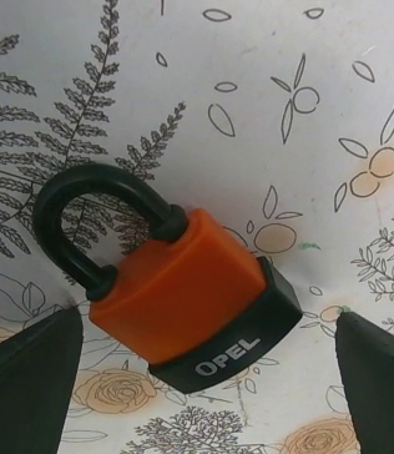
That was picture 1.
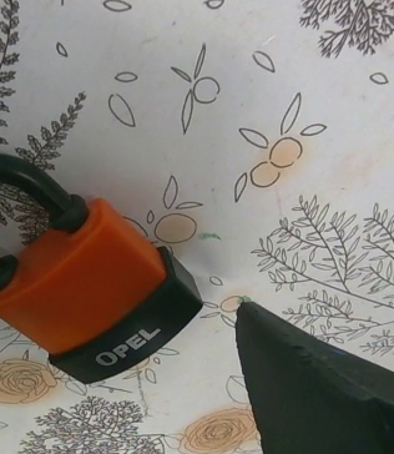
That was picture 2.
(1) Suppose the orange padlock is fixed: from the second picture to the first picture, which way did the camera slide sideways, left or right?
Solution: Left
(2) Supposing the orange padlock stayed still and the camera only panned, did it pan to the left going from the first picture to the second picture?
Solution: No
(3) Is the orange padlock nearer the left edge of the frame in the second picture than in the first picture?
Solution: Yes
